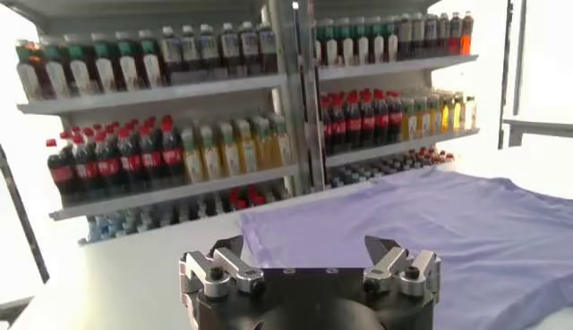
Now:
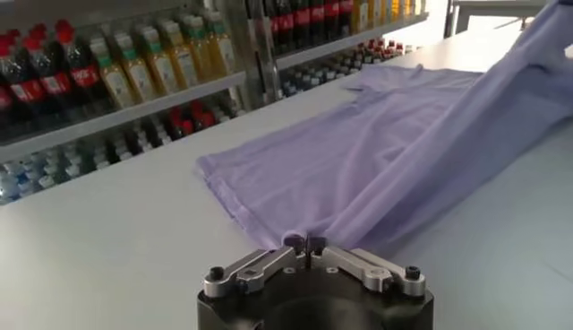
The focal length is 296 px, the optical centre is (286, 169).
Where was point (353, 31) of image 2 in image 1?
[401, 139]
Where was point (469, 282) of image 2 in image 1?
out of view
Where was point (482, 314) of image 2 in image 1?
out of view
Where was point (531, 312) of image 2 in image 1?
out of view
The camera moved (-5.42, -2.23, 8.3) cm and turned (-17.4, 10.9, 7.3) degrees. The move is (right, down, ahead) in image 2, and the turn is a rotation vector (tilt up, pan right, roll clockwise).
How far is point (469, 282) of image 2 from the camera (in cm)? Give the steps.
Same point in image 1: out of view, so can't triangulate
Depth by eye ≈ 24.7 cm
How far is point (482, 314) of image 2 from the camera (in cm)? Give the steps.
Same point in image 1: out of view, so can't triangulate
Depth by eye ≈ 22.4 cm
